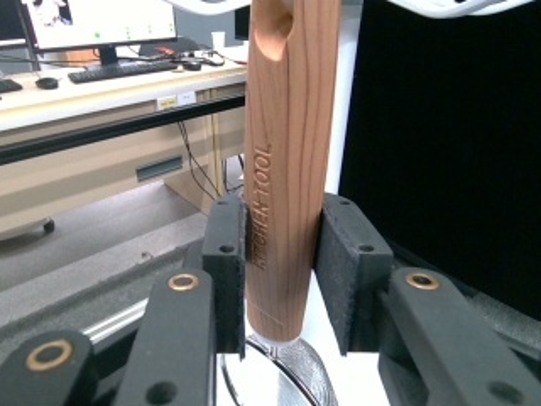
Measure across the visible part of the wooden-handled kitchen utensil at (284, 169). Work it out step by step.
Actual span ≈ 2.0 cm
Edges: (246, 167), (325, 172)
Span in the image = √((325 − 246)² + (172 − 167)²) = 79 px
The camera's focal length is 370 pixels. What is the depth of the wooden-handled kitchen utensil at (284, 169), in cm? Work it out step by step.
Depth = focal length × actual span / span in the image = 370 × 2.0 / 79 = 9.4 cm
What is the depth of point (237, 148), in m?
1.908
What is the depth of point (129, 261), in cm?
175.5
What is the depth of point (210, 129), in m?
1.765
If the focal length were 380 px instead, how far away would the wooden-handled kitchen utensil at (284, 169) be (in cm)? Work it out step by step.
Depth = focal length × actual span / span in the image = 380 × 2.0 / 79 = 9.6 cm
